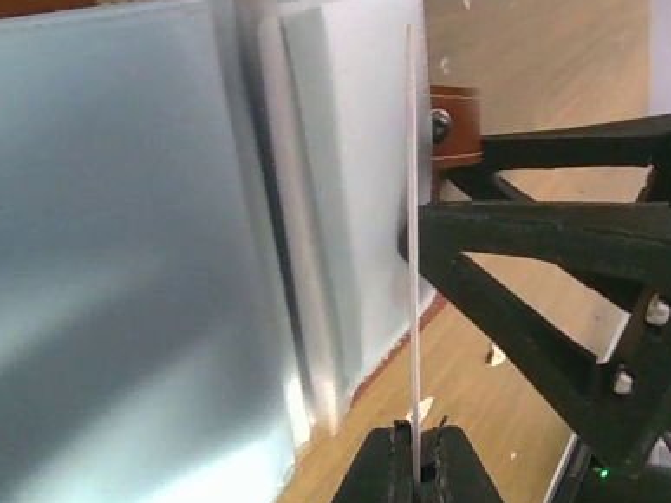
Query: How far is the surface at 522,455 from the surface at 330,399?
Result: Around 19.2 cm
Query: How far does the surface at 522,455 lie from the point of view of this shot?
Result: Around 30.9 cm
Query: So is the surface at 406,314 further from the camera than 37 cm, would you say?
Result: No
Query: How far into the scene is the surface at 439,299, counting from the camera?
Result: Around 21.6 cm
